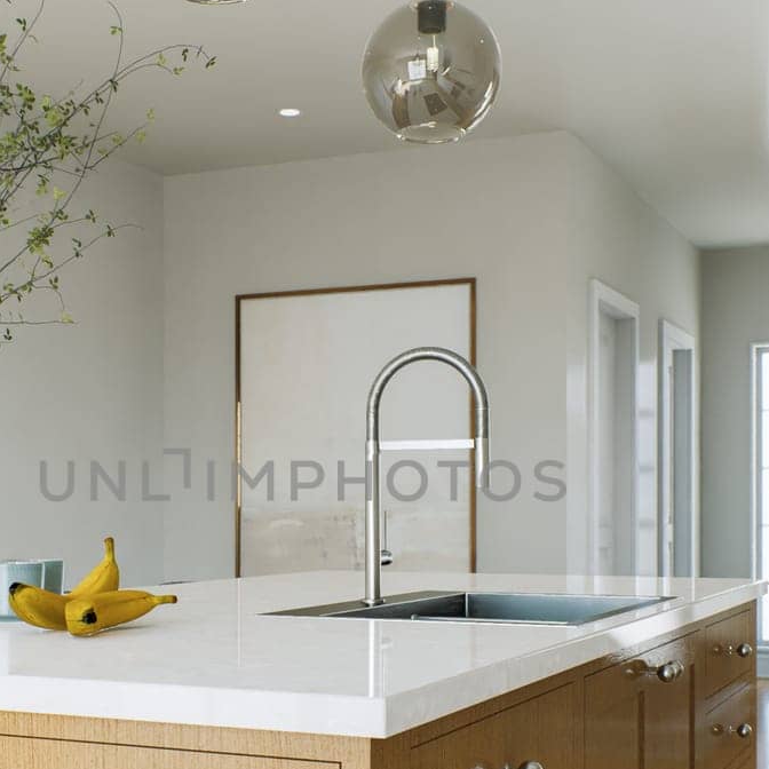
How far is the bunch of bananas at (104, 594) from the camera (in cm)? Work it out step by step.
Edges: (9, 590), (177, 600)
Real span ≈ 21.8 cm
Span in the image = √((177 − 9)² + (600 − 590)²) = 168 px
Focal length ≈ 1410 px
Distance = focal length × real span ÷ span in the image = 1410 × 21.8 ÷ 168 = 183.0 cm
